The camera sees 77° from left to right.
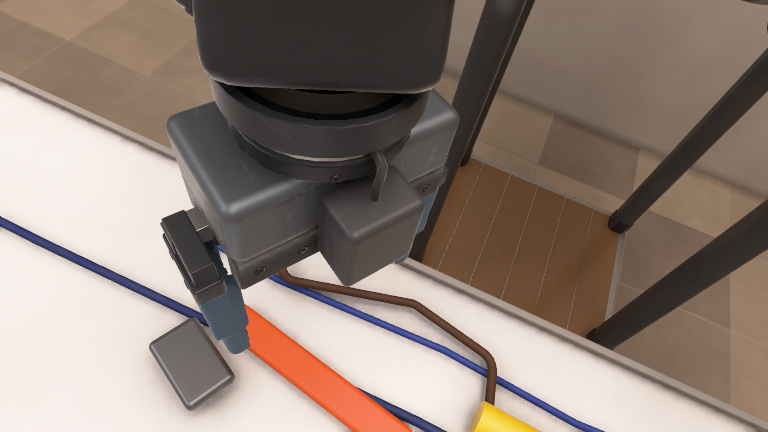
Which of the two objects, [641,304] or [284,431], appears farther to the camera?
[641,304]

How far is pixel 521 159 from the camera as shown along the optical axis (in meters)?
1.744

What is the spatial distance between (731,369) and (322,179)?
1.661 metres

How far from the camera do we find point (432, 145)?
0.181 metres

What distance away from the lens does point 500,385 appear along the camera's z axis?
0.504 meters

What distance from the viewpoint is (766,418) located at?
51.59 inches

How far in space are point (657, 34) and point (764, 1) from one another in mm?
1424

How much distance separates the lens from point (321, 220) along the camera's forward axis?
16.8 cm

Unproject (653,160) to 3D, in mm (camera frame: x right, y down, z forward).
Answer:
(1032, -213, 1838)

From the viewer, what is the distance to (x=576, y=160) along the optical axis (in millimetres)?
1780

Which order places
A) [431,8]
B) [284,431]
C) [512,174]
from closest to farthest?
[431,8]
[284,431]
[512,174]

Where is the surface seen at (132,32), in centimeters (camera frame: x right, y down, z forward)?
(-96.8, -70.6, 184.7)

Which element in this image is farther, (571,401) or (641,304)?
(641,304)

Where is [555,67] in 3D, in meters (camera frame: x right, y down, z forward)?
(0.631, -0.546, 1.765)

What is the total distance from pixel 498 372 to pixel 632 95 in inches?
61.11

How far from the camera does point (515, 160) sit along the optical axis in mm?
1737

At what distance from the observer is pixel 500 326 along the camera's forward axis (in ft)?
1.792

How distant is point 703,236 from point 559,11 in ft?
3.003

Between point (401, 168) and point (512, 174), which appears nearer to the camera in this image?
point (401, 168)

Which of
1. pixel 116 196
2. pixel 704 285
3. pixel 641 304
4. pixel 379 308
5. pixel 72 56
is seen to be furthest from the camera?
pixel 72 56

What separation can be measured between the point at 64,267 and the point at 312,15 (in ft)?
1.729

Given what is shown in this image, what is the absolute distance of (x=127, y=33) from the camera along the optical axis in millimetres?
1840

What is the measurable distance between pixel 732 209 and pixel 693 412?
1.560m
